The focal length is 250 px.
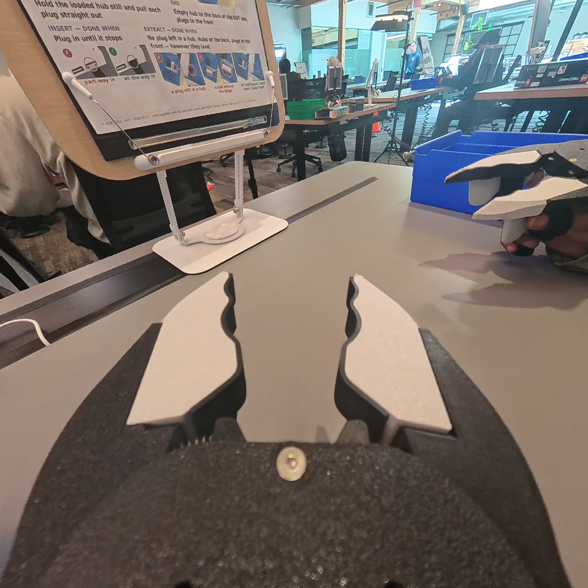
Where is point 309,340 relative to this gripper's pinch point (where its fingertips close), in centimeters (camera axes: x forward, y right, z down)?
(12.4, 1.7, 6.0)

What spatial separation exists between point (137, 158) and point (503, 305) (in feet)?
1.505

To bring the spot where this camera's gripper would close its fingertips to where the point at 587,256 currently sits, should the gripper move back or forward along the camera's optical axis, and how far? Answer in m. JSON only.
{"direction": "forward", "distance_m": 0.145}

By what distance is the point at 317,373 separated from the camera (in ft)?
0.775

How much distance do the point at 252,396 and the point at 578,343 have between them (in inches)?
12.38

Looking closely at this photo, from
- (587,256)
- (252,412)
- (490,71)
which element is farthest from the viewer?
(490,71)

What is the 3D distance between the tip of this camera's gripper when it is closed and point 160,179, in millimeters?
332

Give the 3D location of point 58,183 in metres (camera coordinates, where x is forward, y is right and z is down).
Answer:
(0.940, -0.899, -0.421)

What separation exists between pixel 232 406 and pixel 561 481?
231mm

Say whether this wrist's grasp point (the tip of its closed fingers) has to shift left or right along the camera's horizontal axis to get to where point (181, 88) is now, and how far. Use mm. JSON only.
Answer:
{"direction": "left", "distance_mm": 141}

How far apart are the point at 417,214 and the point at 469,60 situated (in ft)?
12.541

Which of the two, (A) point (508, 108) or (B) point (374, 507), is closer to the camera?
(B) point (374, 507)

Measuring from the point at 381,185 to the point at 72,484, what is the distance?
714mm

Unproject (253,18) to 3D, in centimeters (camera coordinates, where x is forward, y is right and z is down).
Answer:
(35.6, -5.8, -39.7)

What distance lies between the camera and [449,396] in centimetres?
6.7

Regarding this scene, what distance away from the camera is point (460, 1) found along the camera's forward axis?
4.619 metres

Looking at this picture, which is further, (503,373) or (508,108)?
(508,108)

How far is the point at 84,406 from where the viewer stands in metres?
0.062

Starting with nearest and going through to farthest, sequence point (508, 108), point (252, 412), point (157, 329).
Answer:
point (157, 329), point (252, 412), point (508, 108)

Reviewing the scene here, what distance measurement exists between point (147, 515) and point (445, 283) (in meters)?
0.361

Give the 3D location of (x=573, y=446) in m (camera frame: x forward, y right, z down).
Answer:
(0.175, 0.198, 0.108)

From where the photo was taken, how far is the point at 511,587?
37mm

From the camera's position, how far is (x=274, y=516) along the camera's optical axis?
0.140ft

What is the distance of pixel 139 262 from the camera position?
0.425 metres

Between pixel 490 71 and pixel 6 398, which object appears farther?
pixel 490 71

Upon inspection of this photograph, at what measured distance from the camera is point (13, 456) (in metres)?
0.200

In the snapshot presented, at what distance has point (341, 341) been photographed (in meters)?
0.263
